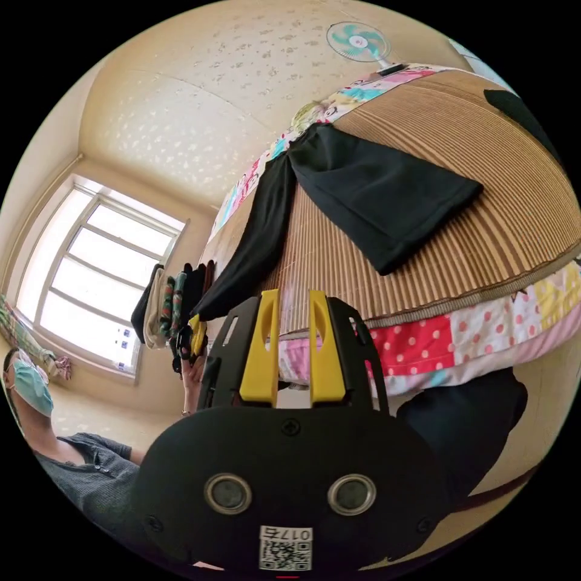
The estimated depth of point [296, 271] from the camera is 13 inches.
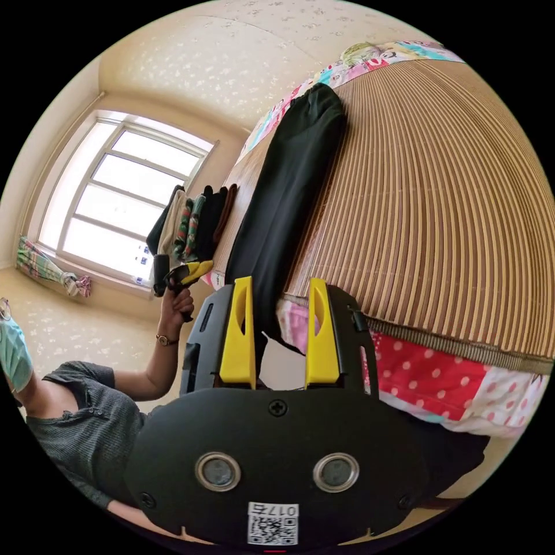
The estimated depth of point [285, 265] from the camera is 11 inches.
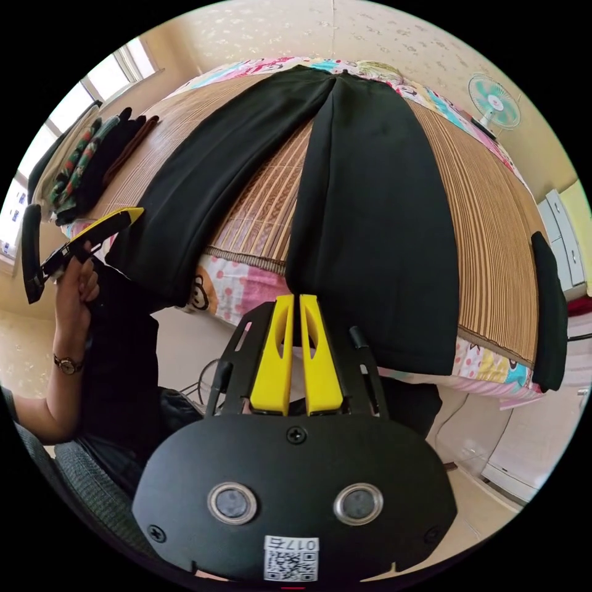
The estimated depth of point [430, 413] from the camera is 7 inches.
